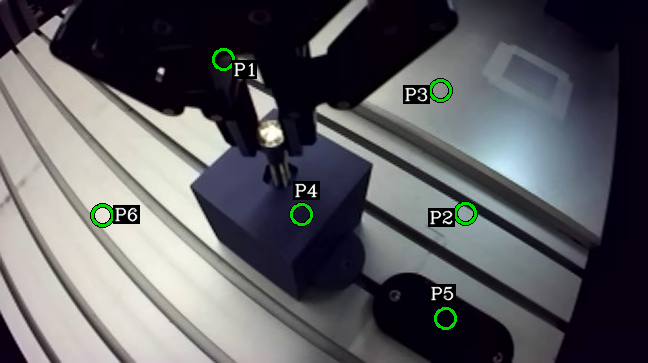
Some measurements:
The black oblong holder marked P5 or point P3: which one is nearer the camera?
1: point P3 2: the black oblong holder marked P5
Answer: 2
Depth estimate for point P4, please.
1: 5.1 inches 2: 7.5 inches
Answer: 2
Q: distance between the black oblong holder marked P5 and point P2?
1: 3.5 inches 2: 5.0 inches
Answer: 1
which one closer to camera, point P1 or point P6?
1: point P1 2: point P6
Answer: 1
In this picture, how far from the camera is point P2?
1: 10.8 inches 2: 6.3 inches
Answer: 1
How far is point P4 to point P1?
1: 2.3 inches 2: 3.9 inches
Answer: 2
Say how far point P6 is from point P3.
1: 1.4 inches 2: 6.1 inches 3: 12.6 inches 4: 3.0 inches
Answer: 3
